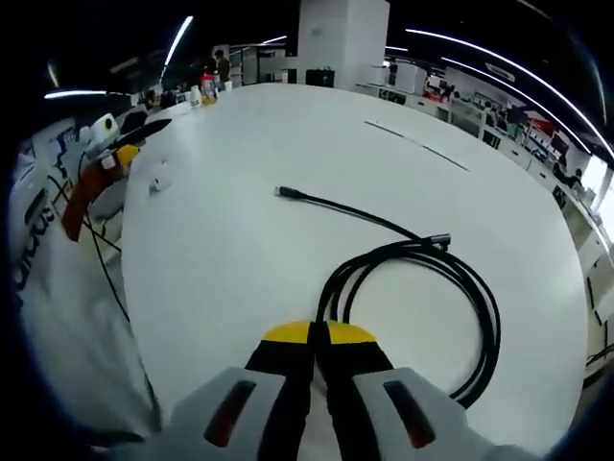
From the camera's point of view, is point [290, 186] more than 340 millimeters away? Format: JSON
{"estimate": false}
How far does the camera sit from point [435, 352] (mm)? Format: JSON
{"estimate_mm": 110}
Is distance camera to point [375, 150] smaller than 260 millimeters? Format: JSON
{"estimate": false}
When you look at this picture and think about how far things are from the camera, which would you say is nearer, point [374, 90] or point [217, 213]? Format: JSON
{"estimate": "point [217, 213]"}
